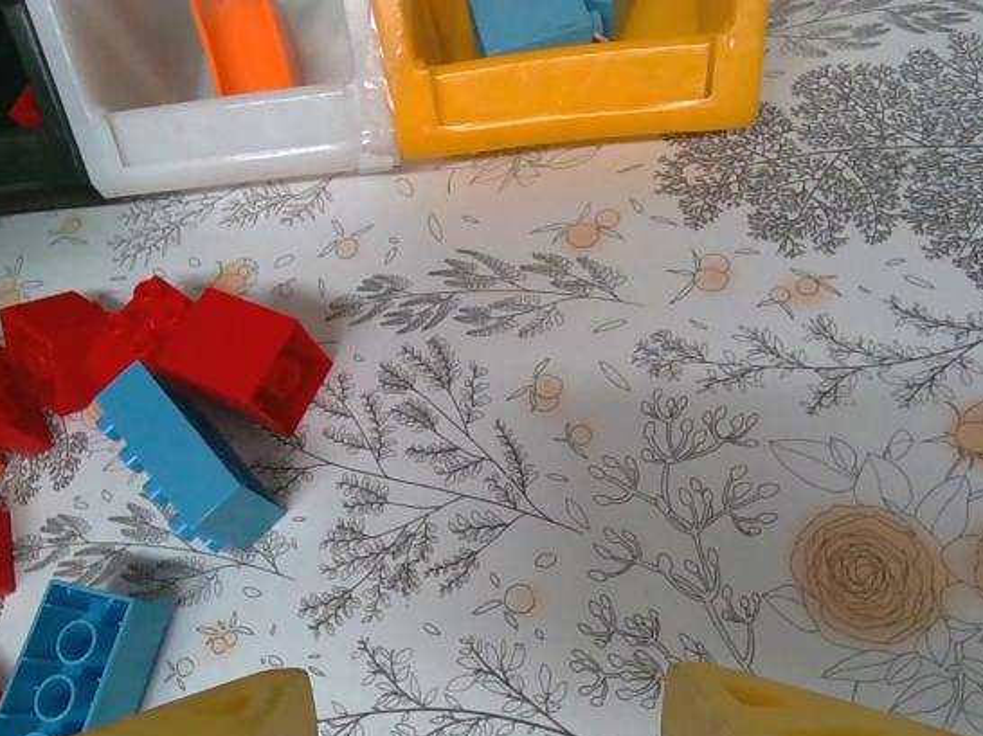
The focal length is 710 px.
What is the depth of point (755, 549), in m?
0.20
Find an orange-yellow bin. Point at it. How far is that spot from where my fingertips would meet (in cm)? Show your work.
Where the fingertips would meet: at (489, 699), depth ≈ 9.3 cm
Orange-yellow bin: at (681, 71), depth ≈ 22.0 cm
Ahead = object depth - fingertip depth = 22.0 - 9.3 = 12.7 cm
Right of the fingertips ≈ 6.2 cm
Down from the fingertips ≈ -14.9 cm
Total distance = √(ahead² + right² + down²) = √(12.7² + 6.2² + (-14.9)²) = 20.5 cm
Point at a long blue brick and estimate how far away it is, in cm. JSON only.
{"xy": [89, 655], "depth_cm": 20.6}
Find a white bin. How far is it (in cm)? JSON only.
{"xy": [153, 126], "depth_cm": 25.9}
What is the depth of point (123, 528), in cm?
24.4
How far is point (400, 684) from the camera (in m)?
0.21
